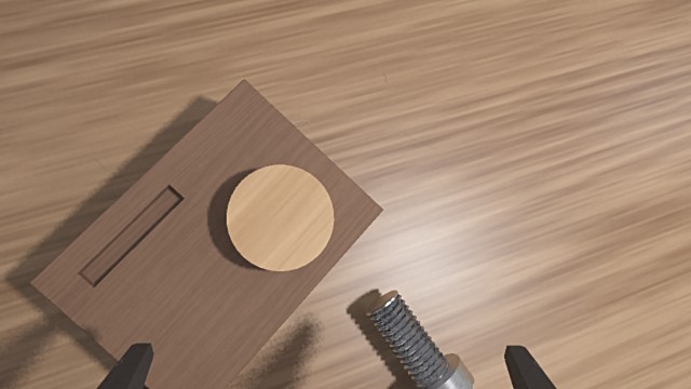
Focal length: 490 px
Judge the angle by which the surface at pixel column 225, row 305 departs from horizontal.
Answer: roughly 0 deg
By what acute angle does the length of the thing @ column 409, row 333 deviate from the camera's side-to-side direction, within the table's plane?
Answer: roughly 54 deg
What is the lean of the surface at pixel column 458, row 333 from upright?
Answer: roughly 90 deg
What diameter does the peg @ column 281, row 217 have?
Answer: roughly 4 cm
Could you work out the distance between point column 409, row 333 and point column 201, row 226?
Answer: roughly 11 cm
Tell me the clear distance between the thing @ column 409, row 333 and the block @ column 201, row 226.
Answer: roughly 3 cm
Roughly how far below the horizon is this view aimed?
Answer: roughly 77 deg
